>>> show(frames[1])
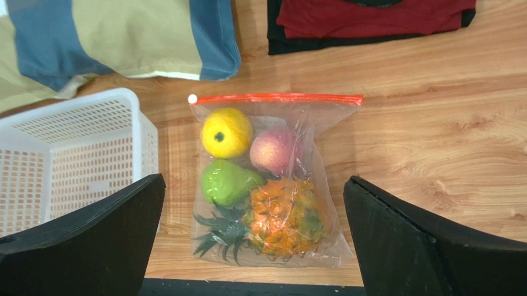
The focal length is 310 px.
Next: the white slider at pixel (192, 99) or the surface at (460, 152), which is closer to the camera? The surface at (460, 152)
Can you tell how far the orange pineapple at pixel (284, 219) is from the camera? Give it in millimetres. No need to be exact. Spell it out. Three hundred sixty-seven millimetres
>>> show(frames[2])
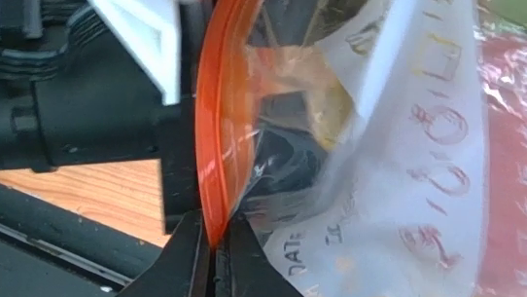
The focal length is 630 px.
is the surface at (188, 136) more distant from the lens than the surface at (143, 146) Nope
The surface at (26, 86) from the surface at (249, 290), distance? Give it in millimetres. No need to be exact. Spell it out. One hundred millimetres
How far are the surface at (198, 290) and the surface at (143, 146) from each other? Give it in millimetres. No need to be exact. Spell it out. Ninety millimetres
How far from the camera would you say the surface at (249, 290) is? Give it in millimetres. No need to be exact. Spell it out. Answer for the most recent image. Ninety-five millimetres
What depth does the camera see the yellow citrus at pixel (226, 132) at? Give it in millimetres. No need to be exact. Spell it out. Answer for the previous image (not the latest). Four hundred thirty-one millimetres
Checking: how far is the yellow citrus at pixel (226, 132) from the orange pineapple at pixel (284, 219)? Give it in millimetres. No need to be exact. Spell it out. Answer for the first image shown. One hundred forty-six millimetres
